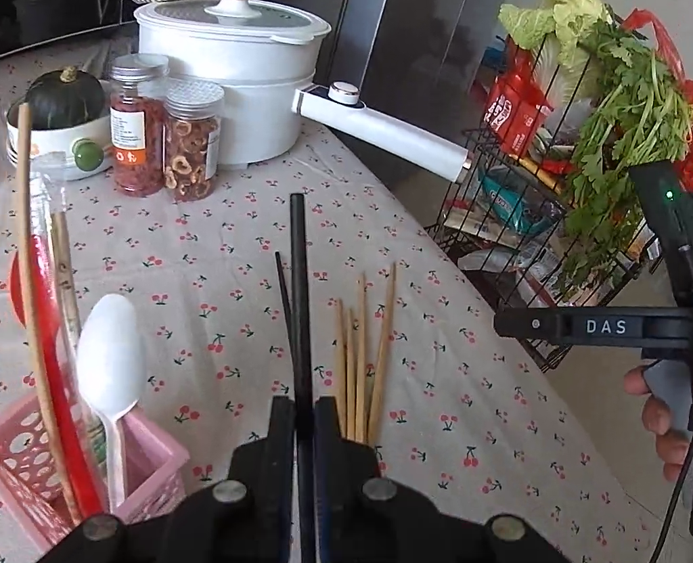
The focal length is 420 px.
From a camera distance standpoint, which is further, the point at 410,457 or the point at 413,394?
the point at 413,394

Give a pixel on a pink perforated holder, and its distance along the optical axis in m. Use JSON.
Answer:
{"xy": [9, 455], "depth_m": 0.133}

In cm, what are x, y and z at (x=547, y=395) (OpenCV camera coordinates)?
(19.6, 10.5, 35.6)

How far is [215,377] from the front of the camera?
0.287 m

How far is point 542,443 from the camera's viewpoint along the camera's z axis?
1.012 ft

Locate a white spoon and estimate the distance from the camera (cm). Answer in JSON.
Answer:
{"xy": [112, 352], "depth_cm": 14.3}

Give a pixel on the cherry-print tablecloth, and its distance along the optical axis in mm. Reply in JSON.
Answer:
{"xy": [199, 257], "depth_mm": 365}

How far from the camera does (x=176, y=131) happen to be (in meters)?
0.358

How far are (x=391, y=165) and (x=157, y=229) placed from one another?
31.38 inches

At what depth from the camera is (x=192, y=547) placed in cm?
5.6

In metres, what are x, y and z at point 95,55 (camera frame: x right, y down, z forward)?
(-0.398, -0.384, 0.520)

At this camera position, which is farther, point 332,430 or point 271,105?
point 271,105

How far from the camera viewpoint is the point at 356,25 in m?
0.585

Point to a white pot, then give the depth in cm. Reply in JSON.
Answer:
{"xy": [233, 55], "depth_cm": 36.0}

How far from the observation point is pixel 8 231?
0.312 metres

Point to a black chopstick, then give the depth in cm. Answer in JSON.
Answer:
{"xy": [298, 299], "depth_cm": 14.0}

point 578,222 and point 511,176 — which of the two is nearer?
point 578,222

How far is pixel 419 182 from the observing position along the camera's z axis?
121.6 cm

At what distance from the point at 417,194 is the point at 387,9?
64.3cm

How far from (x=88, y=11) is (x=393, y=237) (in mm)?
562

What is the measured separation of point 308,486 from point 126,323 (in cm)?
9.6

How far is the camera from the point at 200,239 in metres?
0.380
